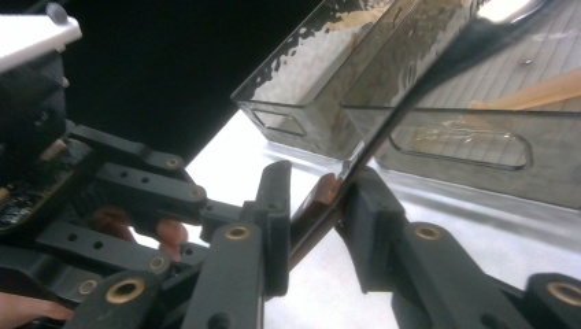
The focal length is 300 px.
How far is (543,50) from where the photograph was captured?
0.247 m

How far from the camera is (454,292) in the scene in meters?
0.051

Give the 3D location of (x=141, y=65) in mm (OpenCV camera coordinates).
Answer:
(-418, -280, 835)

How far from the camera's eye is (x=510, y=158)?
19.9cm

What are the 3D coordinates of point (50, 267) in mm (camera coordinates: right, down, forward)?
(-83, 36, 102)

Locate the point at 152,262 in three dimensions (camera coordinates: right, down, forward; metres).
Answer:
(-0.051, 0.036, 0.110)

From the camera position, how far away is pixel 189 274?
0.064 meters

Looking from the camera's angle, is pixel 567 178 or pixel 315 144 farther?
pixel 315 144

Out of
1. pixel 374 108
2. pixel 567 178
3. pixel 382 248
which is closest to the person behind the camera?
pixel 382 248

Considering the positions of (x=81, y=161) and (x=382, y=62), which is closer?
(x=81, y=161)

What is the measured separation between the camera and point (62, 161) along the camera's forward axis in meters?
0.129

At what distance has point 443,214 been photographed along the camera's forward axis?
0.206 m

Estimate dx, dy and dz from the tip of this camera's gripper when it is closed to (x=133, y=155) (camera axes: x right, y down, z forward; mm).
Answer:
(-84, -11, 30)

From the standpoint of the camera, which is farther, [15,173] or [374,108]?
[374,108]

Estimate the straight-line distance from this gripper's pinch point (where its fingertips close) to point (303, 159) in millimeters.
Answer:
223

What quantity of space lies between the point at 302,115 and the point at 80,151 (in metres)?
0.175

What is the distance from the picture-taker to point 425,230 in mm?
71

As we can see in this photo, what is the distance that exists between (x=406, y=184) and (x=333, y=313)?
11.3 centimetres

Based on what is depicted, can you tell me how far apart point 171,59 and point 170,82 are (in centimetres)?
6.7

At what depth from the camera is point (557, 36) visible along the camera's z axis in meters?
0.248

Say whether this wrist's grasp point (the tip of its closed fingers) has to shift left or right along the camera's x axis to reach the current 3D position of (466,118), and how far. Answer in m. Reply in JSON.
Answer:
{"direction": "right", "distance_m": 0.084}

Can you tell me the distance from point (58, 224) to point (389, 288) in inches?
4.82

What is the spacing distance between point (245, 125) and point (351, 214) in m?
0.403

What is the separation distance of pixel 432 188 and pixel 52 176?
229mm

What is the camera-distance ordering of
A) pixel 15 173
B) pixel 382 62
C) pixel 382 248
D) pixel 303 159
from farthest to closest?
pixel 303 159 > pixel 382 62 > pixel 15 173 > pixel 382 248

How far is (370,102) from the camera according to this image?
0.806 ft

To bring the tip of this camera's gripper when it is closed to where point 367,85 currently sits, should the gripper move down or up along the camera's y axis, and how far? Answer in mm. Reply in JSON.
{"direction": "up", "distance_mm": 70}
